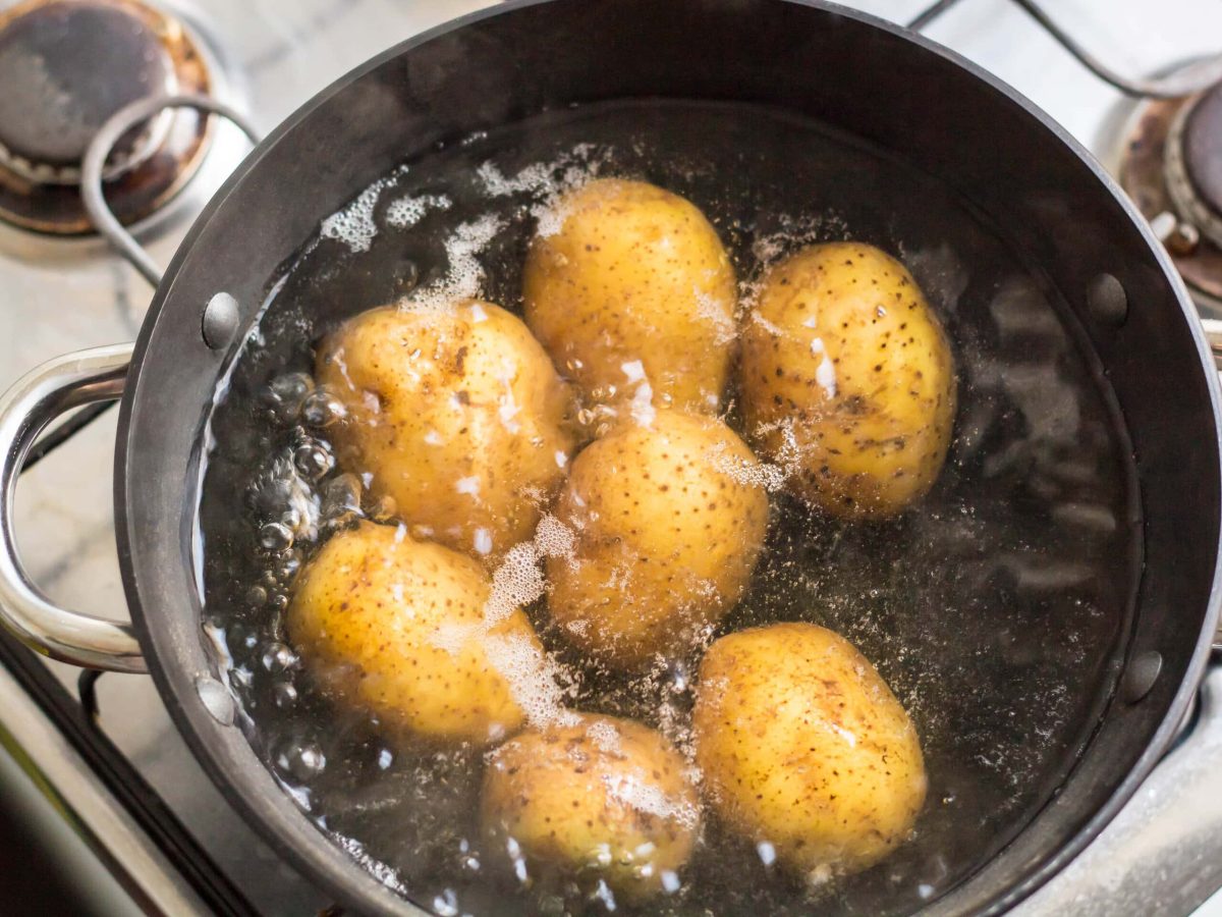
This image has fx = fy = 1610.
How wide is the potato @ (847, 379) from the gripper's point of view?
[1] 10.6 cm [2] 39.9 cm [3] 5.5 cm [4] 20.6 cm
[3] 5.5 cm
